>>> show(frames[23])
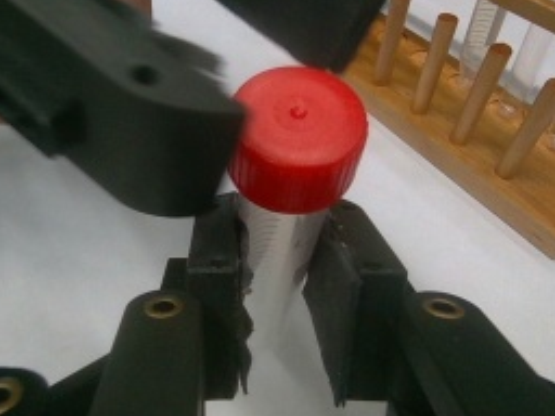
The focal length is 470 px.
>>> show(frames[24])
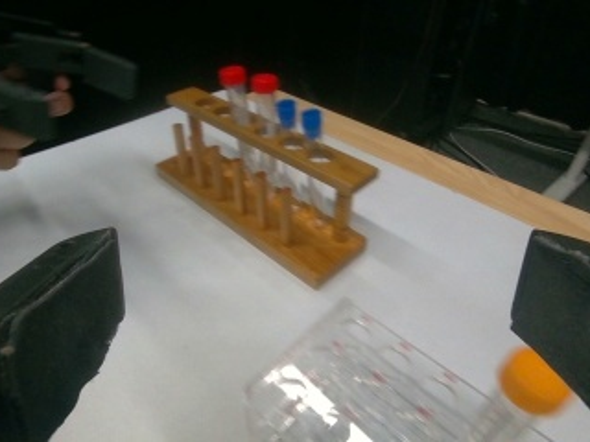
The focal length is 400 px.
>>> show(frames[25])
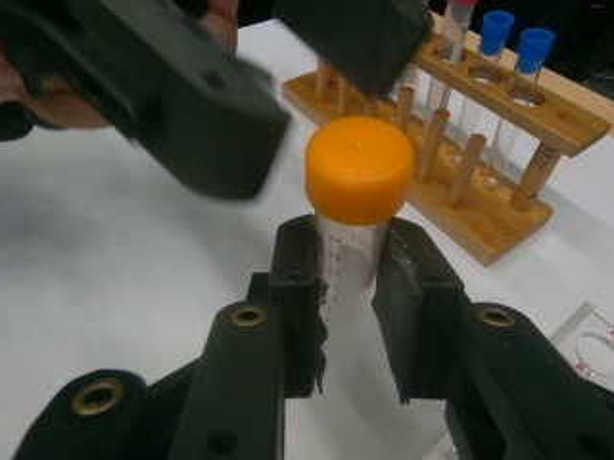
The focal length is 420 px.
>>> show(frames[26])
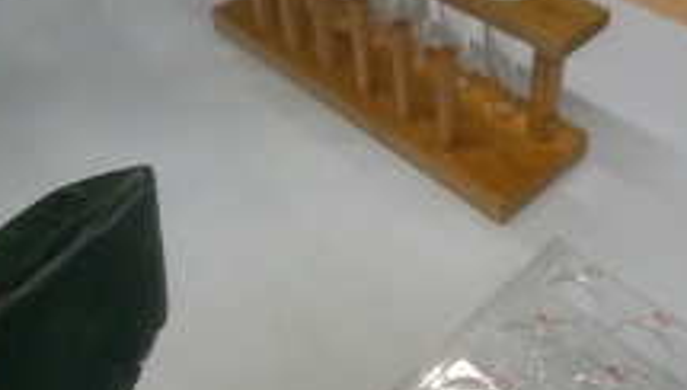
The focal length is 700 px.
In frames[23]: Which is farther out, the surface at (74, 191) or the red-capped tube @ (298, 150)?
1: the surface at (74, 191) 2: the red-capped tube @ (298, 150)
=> 1
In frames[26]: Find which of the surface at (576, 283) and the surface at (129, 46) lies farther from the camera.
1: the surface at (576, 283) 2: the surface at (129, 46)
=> 2
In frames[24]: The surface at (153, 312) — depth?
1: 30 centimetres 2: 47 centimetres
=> 1
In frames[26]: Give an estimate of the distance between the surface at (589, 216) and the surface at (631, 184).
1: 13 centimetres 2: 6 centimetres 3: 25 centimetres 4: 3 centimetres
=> 4
